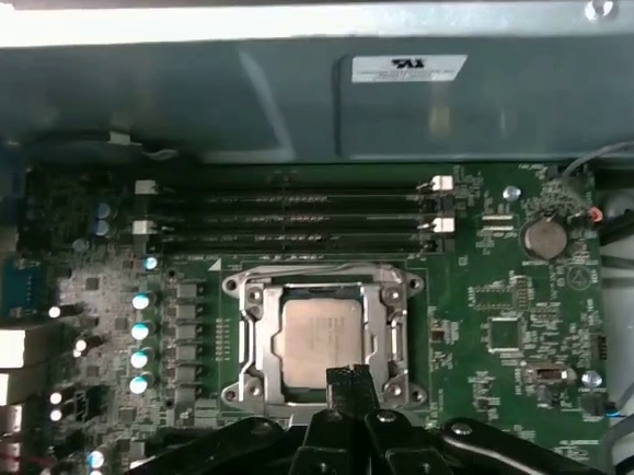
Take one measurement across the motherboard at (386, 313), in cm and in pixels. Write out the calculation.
Physical size ≈ 28.3 cm
Edge pixels: (50, 321), (601, 308)
Apparent size = √((601 − 50)² + (321 − 308)²) = 551 px
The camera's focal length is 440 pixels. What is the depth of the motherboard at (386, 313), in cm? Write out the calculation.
Depth = focal length × physical size / apparent size = 440 × 28.3 / 551 = 22.6 cm
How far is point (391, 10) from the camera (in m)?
0.08
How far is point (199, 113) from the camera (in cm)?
16.1
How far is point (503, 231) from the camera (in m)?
0.23
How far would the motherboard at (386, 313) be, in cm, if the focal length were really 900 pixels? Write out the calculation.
Depth = focal length × physical size / apparent size = 900 × 28.3 / 551 = 46.2 cm
